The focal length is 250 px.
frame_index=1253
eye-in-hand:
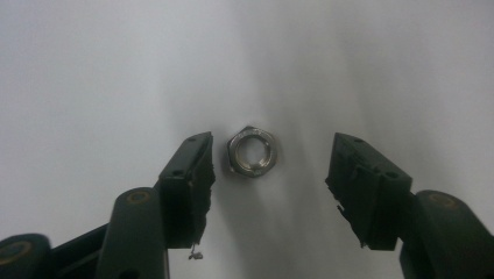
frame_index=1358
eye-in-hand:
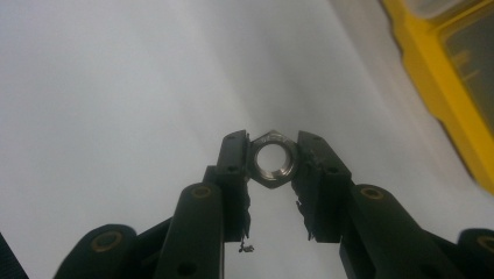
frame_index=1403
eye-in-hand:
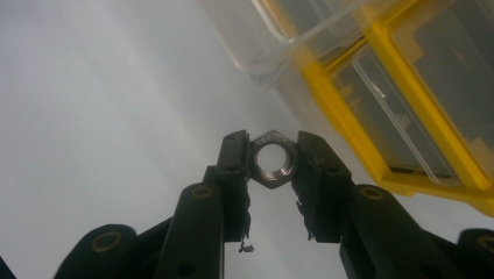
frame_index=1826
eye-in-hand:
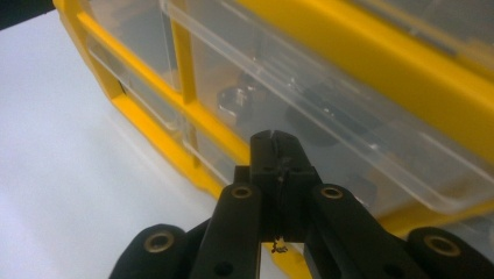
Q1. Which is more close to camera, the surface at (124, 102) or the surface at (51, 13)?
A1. the surface at (124, 102)

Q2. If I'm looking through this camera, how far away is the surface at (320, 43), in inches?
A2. 2.5 inches

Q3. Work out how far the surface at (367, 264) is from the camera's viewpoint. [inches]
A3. 2.0 inches

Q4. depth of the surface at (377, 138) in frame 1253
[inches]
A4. 5.0 inches

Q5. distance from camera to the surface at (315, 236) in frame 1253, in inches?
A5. 5.0 inches

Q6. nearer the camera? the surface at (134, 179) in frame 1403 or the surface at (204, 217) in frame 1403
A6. the surface at (204, 217) in frame 1403

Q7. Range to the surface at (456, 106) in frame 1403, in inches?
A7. 5.8 inches

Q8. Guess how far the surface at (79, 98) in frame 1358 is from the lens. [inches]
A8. 7.7 inches

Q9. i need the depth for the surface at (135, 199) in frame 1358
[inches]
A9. 7.8 inches

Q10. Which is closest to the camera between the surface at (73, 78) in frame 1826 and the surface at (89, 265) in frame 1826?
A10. the surface at (89, 265) in frame 1826

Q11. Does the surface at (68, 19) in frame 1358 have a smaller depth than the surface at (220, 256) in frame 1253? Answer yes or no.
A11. no

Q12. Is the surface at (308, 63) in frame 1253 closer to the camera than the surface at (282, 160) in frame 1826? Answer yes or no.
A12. no

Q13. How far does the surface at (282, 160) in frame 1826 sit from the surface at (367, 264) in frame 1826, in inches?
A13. 1.7 inches

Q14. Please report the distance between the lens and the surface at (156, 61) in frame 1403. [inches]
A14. 10.3 inches

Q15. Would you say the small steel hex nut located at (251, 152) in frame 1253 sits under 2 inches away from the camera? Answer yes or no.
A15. no

